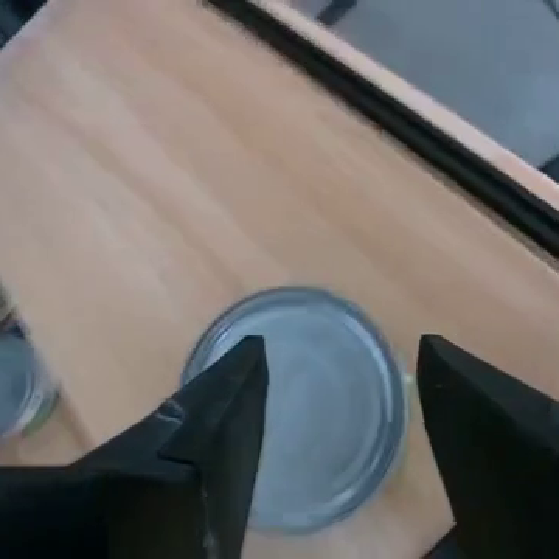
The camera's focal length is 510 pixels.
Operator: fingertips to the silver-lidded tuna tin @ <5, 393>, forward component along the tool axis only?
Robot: 24.9 cm
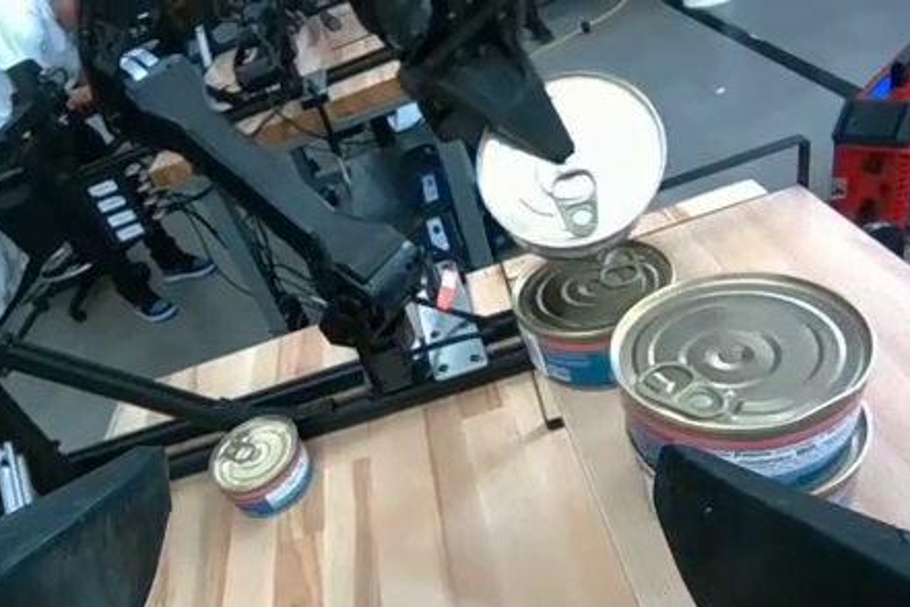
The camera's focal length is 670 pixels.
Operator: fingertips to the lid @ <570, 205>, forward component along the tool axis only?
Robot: 23.2 cm
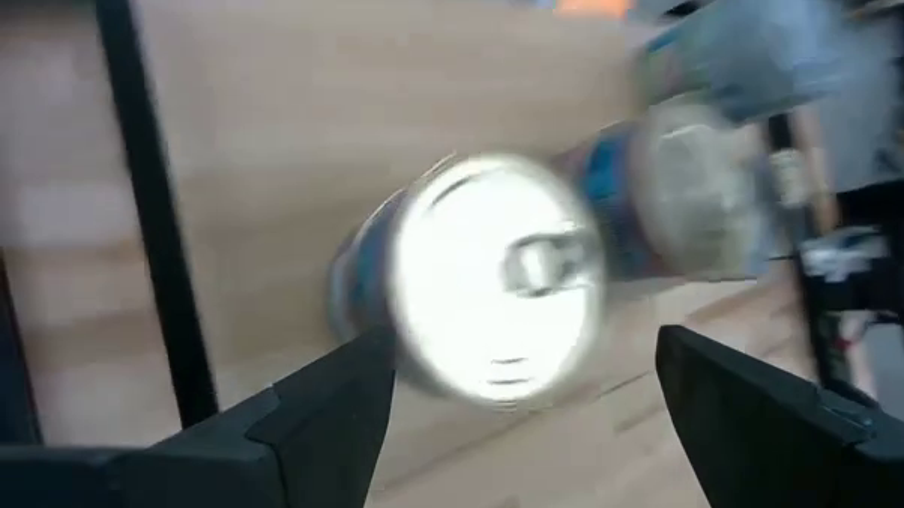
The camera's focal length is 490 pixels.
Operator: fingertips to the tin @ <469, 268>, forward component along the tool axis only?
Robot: 4.4 cm
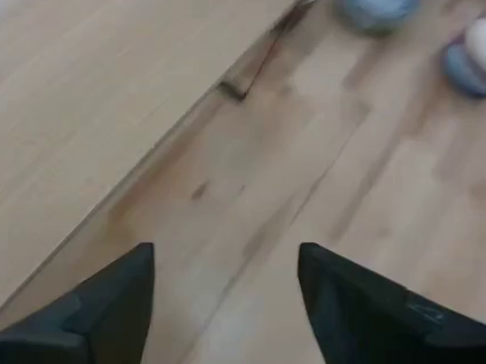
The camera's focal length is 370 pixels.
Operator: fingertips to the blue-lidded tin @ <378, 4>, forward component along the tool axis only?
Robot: 36.2 cm
